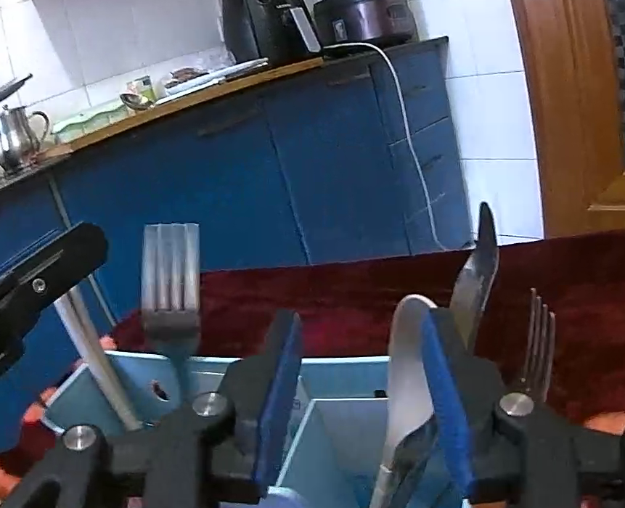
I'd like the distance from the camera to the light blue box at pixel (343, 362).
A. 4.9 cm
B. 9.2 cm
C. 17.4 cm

C

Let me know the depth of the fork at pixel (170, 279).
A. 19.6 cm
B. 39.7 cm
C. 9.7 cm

A

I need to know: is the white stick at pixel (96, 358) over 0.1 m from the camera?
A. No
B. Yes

B

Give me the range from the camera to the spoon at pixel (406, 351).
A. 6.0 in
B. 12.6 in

A

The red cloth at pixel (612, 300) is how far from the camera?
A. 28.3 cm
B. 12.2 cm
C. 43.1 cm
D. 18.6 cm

A

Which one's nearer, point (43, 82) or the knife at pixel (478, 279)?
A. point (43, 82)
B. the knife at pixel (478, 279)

B

